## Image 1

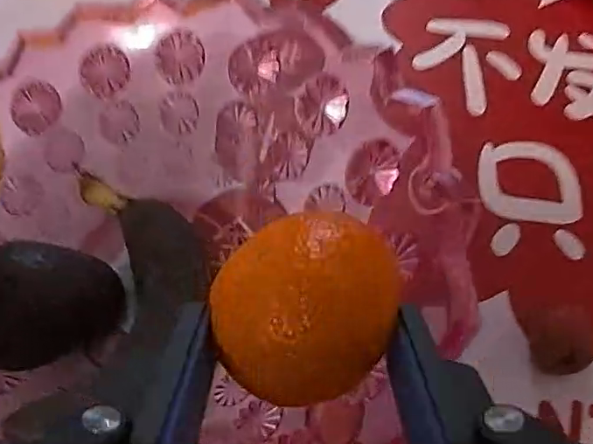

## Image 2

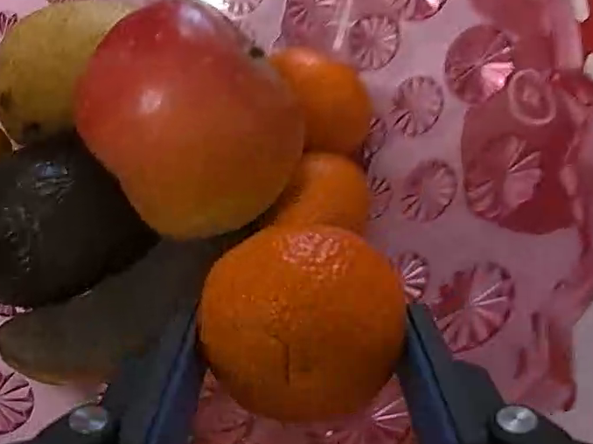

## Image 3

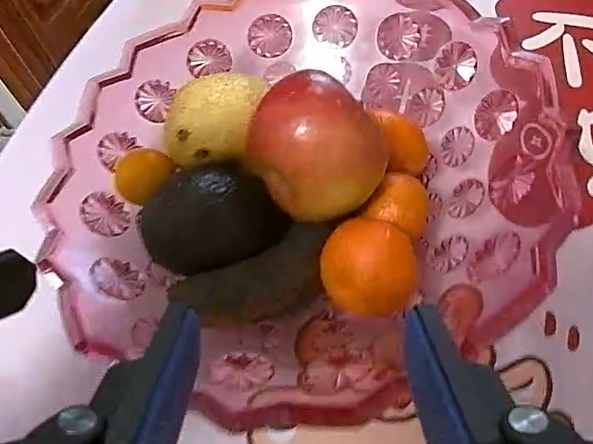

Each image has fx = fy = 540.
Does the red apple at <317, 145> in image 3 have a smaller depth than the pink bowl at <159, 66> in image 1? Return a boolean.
True

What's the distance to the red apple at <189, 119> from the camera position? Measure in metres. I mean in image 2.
0.126 m

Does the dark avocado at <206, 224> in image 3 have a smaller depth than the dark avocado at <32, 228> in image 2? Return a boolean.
False

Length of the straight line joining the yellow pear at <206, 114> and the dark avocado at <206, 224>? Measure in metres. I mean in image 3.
0.058 m

